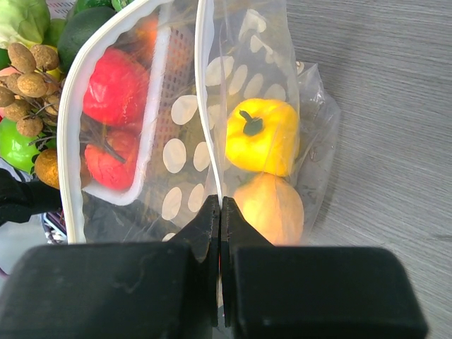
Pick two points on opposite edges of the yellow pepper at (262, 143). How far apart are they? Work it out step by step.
Physical size ~ 5.0 cm
Endpoints: (259, 172), (267, 98)
Apparent size = sqrt((267 - 259)**2 + (172 - 98)**2) = 74 px
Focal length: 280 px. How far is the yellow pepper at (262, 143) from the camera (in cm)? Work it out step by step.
Distance from the camera = focal length * physical size / apparent size = 280 * 5.0 / 74 = 18.9 cm
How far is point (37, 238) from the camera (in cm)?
60.5
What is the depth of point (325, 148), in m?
0.310
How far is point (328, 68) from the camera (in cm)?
30.4
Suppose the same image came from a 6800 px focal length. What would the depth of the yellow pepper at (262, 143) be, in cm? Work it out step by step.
Distance from the camera = focal length * physical size / apparent size = 6800 * 5.0 / 74 = 459.5 cm
